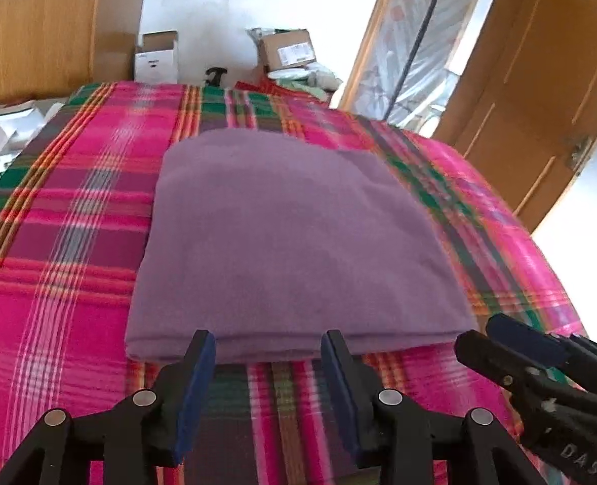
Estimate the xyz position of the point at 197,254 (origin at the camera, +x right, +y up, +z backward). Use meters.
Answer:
(-0.057, -0.007, -0.170)

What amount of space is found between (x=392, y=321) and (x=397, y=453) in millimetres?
128

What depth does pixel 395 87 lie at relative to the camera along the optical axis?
5.598 ft

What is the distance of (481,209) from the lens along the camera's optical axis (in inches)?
17.53

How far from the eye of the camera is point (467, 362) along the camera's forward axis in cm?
14.0

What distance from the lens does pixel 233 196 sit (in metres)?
0.206

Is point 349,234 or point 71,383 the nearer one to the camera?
point 71,383

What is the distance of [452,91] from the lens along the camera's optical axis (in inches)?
68.04

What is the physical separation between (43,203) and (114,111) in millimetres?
204

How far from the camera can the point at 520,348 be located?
15.0cm

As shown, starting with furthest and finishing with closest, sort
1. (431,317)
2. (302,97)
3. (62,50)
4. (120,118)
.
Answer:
(302,97) → (62,50) → (120,118) → (431,317)

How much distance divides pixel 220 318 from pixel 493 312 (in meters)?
0.275

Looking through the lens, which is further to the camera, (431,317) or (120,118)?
(120,118)

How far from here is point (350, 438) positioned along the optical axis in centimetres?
7.1

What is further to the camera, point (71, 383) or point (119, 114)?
point (119, 114)

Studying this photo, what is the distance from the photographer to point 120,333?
156mm

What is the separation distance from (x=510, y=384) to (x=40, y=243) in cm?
30.5

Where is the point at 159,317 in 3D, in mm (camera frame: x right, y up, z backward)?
(-69, -37, -142)

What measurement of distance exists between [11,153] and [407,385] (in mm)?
561

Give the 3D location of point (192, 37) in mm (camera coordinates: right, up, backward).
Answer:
(-424, 881, -1061)

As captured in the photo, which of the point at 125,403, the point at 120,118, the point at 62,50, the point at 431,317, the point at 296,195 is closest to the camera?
the point at 125,403

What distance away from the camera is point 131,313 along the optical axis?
0.144m

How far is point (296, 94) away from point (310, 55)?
0.217m
